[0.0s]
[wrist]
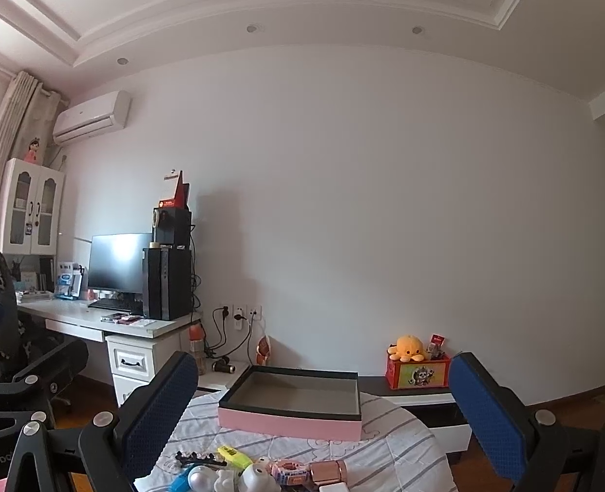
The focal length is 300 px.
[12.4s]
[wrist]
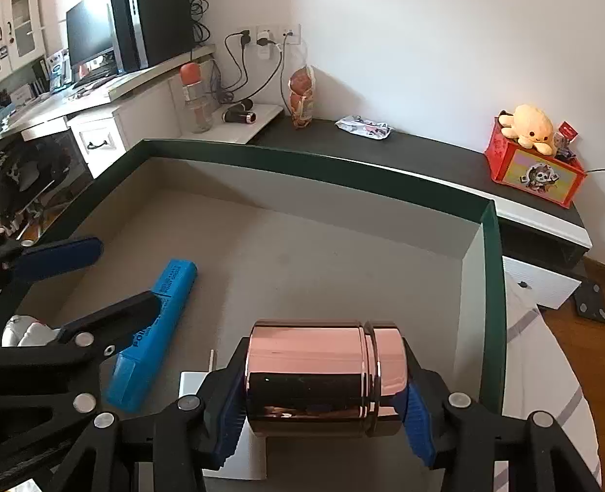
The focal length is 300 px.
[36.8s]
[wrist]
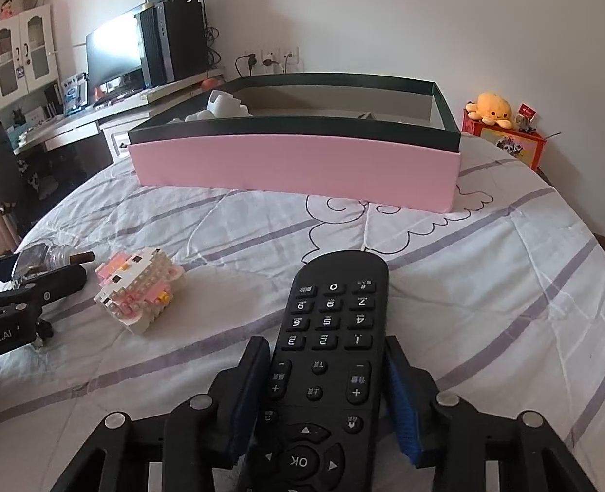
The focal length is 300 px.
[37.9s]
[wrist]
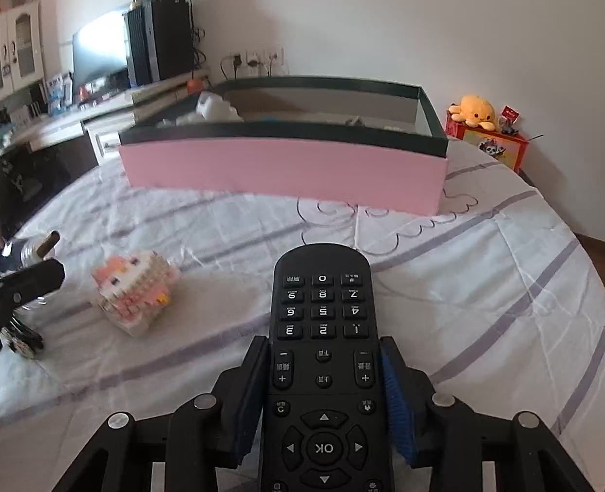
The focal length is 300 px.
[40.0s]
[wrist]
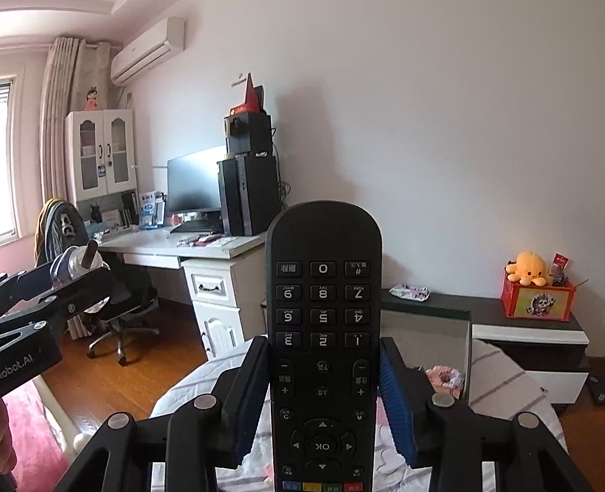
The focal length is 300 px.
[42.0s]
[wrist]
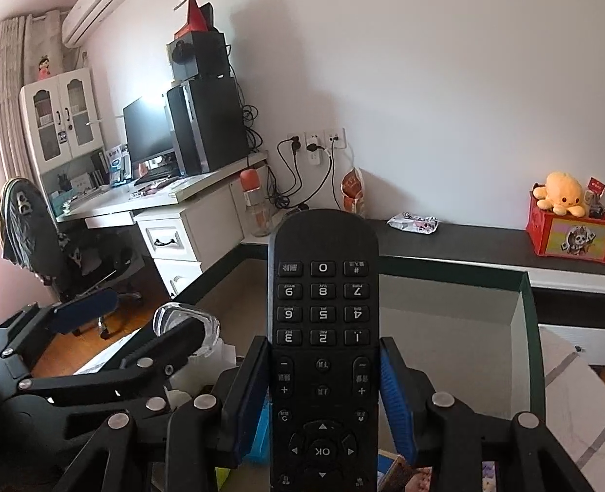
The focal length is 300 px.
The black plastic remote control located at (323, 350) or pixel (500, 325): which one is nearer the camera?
The black plastic remote control located at (323, 350).
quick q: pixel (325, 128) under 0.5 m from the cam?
No.
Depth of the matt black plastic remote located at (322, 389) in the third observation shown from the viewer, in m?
Approx. 0.1 m.
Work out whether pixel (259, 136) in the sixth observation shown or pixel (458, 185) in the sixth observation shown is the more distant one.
Pixel (259, 136) in the sixth observation shown.
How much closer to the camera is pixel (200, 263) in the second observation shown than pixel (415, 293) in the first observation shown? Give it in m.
1.4 m.
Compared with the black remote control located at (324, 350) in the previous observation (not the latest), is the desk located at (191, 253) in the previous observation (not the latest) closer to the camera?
No.
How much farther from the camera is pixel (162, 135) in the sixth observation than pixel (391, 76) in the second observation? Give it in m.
0.4 m.
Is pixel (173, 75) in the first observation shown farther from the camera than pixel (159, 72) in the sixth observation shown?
Yes.
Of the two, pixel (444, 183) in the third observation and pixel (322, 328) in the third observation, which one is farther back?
Pixel (444, 183) in the third observation.
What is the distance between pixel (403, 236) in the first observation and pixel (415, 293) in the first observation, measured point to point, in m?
Approx. 0.3 m.
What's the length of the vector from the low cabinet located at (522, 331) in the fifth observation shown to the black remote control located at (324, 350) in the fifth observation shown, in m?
Approx. 1.2 m.
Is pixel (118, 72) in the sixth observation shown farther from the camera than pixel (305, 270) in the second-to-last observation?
Yes.
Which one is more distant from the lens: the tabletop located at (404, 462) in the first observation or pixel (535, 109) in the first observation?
Pixel (535, 109) in the first observation.
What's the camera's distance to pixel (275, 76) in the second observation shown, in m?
Approx. 1.0 m.
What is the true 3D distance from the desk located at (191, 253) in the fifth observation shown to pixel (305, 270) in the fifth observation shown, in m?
Approx. 1.3 m.
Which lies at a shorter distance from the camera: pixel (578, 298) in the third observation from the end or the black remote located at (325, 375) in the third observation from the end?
The black remote located at (325, 375) in the third observation from the end.
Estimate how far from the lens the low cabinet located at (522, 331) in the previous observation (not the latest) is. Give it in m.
Approx. 0.9 m.
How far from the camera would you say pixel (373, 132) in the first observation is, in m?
Approx. 1.7 m.
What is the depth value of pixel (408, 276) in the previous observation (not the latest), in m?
Approx. 1.4 m.
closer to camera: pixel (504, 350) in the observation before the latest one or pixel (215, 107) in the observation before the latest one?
Pixel (504, 350) in the observation before the latest one.
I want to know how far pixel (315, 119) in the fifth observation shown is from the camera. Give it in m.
Approx. 1.4 m.
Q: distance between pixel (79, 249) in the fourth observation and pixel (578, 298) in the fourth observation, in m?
Approx. 0.4 m.
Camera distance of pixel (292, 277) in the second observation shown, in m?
Approx. 0.2 m.
